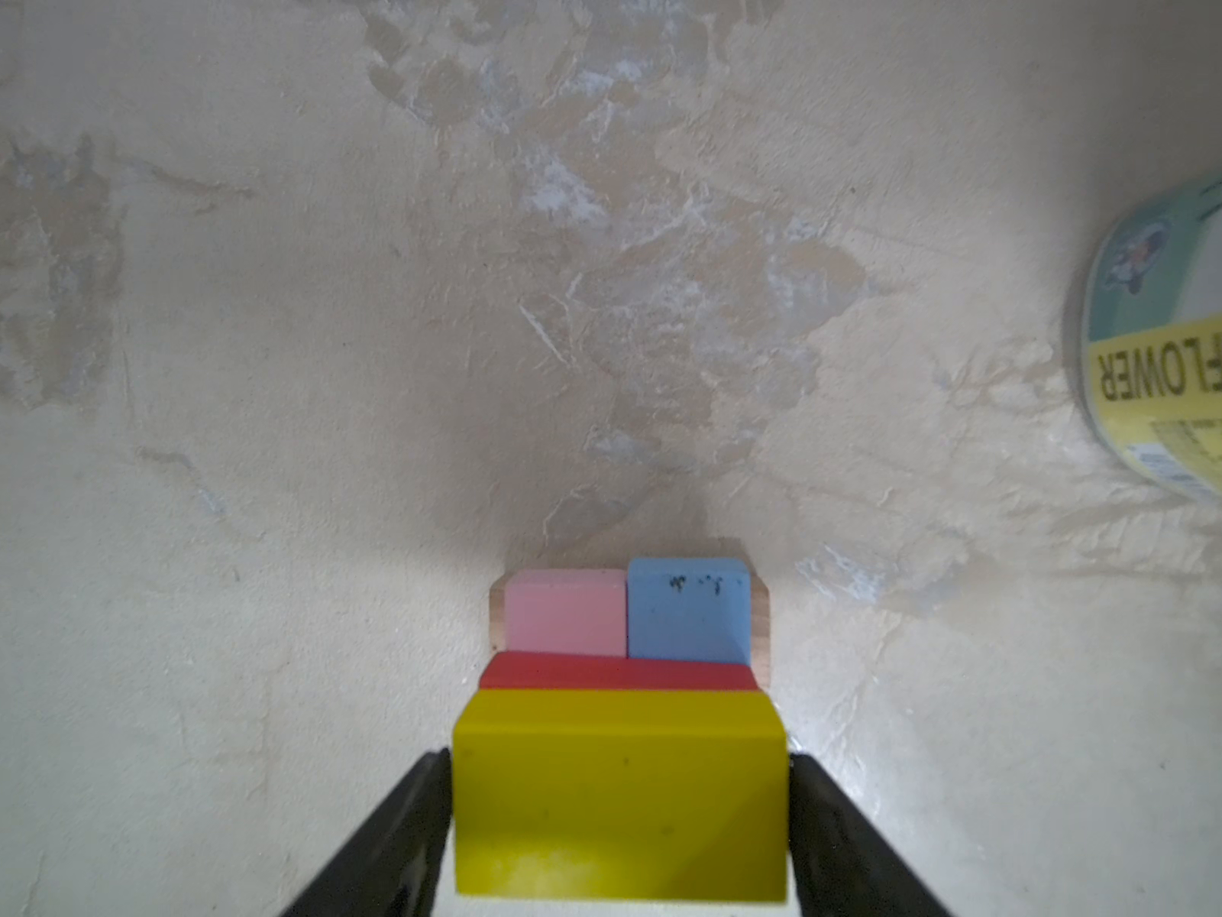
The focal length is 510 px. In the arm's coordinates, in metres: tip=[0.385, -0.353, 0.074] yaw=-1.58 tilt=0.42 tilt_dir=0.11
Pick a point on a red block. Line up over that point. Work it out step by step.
Red block: at (517, 670)
Where the gripper would land: (614, 740)
Offset right in the image ~ -0.022 m
Offset up in the image ~ 0.004 m
Image right, in the arm's axes = (cos(yaw), sin(yaw)) = (cos(-1.58), sin(-1.58)) = (-0.009, -1.000)
Image up, in the arm's axes = (-sin(yaw), cos(yaw)) = (1.000, -0.009)
Move = offset right * image right + offset up * image up = -0.022 * (-0.009, -1.000) + 0.004 * (1.000, -0.009) = (0.004, 0.022) m
Target = tip + move = (0.385, -0.353) + (0.004, 0.022) = (0.389, -0.331) m
Distance to move = sqrt(0.004**2 + 0.022**2) = 0.022 m
Lined up already (within 0.02 m)? 0.022 >= 0.02, so no
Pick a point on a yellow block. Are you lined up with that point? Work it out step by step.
Yellow block: at (619, 794)
Where the gripper would land: (614, 740)
Offset right in the image ~ 0.001 m
Offset up in the image ~ -0.007 m
Image right, in the arm's axes = (cos(yaw), sin(yaw)) = (cos(-1.58), sin(-1.58)) = (-0.009, -1.000)
Image up, in the arm's axes = (-sin(yaw), cos(yaw)) = (1.000, -0.009)
Move = offset right * image right + offset up * image up = 0.001 * (-0.009, -1.000) + (-0.007) * (1.000, -0.009) = (-0.007, -0.001) m
Target = tip + move = (0.385, -0.353) + (-0.007, -0.001) = (0.378, -0.354) m
Distance to move = sqrt((-0.007)**2 + (-0.001)**2) = 0.007 m
Lined up (within 0.02 m)? 0.007 < 0.02, so yes
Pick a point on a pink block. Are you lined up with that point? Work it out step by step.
Pink block: at (563, 606)
Where the gripper would land: (614, 740)
Offset right in the image ~ -0.013 m
Offset up in the image ~ 0.014 m
Image right, in the arm's axes = (cos(yaw), sin(yaw)) = (cos(-1.58), sin(-1.58)) = (-0.009, -1.000)
Image up, in the arm's axes = (-sin(yaw), cos(yaw)) = (1.000, -0.009)
Move = offset right * image right + offset up * image up = -0.013 * (-0.009, -1.000) + 0.014 * (1.000, -0.009) = (0.014, 0.013) m
Target = tip + move = (0.385, -0.353) + (0.014, 0.013) = (0.399, -0.340) m
Distance to move = sqrt(0.014**2 + 0.013**2) = 0.019 m
Lined up (within 0.02 m)? 0.019 < 0.02, so yes
